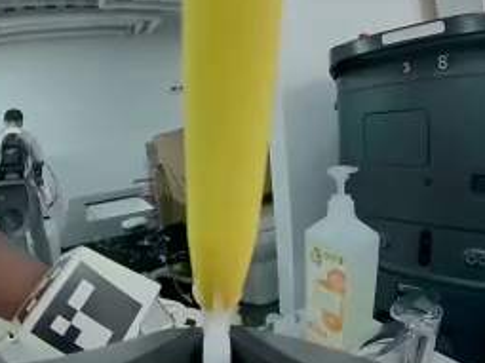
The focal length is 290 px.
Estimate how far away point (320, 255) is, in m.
0.399
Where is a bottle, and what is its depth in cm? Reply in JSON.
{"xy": [341, 248], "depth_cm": 36.8}
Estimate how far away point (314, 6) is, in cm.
89.2
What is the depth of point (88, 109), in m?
3.200
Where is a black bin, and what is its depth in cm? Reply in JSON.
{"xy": [451, 128], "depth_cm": 48.9}
